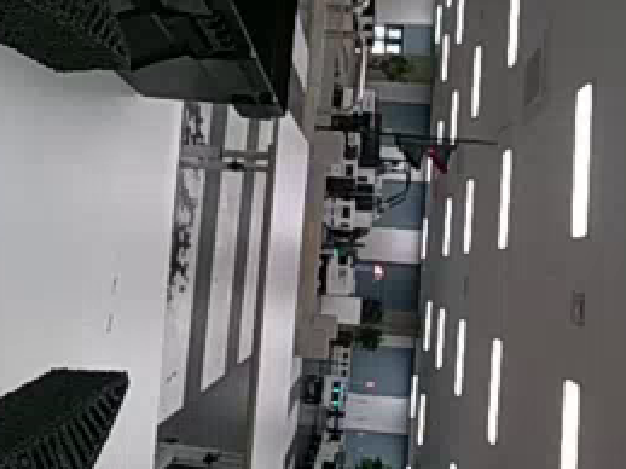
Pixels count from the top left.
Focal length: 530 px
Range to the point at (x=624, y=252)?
3.51 meters
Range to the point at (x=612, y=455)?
3.44 meters
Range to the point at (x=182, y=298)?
2.90 meters
